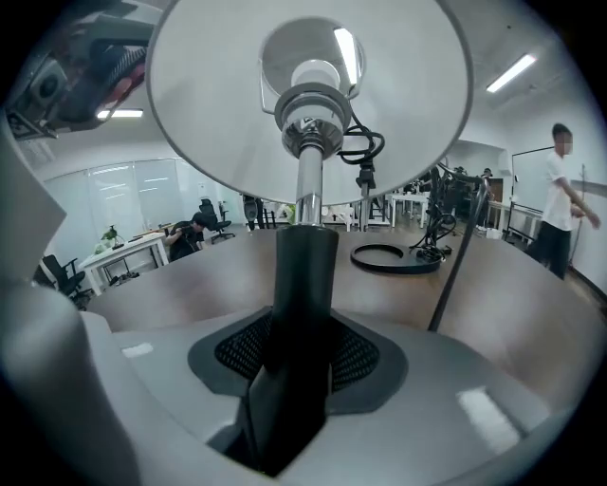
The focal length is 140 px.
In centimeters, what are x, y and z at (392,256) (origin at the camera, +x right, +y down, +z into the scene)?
(21.2, 3.8, 30.8)

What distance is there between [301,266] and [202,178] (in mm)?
4704

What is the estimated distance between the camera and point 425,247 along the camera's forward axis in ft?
0.850

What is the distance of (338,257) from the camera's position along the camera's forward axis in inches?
13.99

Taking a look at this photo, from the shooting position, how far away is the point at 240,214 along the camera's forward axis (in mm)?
4183

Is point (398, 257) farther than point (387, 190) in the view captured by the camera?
Yes

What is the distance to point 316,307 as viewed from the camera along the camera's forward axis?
8.1 centimetres

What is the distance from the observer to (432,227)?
0.228m

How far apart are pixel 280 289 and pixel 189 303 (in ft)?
0.883

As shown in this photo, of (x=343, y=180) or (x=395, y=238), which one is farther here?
(x=395, y=238)

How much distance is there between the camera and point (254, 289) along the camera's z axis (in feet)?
0.869

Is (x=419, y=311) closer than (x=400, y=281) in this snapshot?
Yes

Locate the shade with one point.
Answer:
[218,114]

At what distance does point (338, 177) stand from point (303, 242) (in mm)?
127

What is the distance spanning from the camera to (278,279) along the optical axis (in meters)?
0.089

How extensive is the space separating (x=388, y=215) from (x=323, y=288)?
160.01 inches

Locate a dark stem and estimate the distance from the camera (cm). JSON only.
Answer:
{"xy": [303, 276], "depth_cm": 8.1}

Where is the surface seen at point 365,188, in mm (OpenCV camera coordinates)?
(70, -59, 148)

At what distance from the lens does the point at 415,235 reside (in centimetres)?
42.4
